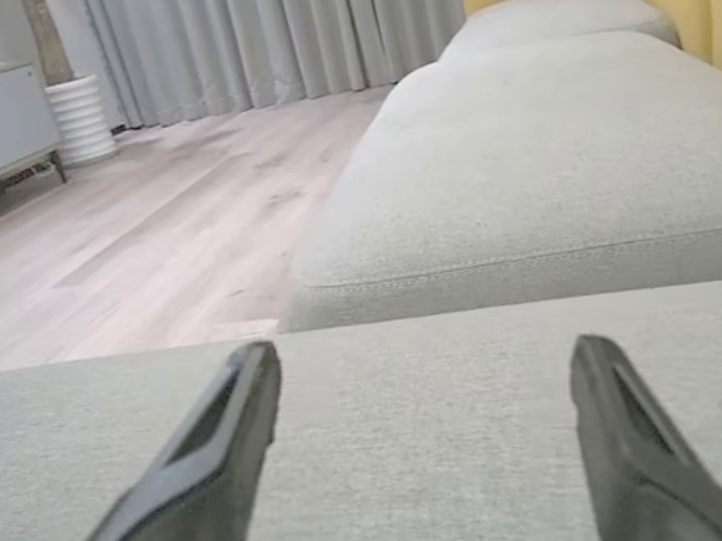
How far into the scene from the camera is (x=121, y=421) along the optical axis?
38.4cm

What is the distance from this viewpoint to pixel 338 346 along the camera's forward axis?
41.7 cm

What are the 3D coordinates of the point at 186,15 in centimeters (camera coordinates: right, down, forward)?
(-87.8, -128.7, 380.3)

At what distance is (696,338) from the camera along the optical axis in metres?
0.33

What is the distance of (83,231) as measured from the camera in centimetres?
232.6

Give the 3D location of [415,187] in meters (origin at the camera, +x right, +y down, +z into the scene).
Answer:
(0.054, -0.081, 0.717)

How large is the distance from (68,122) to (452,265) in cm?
304.1

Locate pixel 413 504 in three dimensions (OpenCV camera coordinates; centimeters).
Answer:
(2.0, 8.7, 26.3)

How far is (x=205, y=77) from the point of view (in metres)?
3.91

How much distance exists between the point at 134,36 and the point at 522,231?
3734 millimetres

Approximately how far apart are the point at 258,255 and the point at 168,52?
251.5cm

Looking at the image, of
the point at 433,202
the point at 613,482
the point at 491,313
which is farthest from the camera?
the point at 433,202

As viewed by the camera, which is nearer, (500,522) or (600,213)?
(500,522)

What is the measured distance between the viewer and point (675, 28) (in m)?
1.65

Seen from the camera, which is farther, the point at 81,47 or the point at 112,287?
the point at 81,47

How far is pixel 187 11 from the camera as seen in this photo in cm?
378.8

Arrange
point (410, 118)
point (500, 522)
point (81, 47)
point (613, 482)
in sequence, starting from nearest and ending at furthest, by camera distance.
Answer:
point (613, 482), point (500, 522), point (410, 118), point (81, 47)

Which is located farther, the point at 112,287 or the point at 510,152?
the point at 112,287

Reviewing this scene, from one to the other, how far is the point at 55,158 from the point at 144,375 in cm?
298.0

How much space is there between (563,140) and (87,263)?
1570mm

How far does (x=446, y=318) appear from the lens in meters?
0.43

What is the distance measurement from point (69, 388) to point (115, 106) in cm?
391.5

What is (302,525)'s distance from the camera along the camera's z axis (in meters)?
0.27
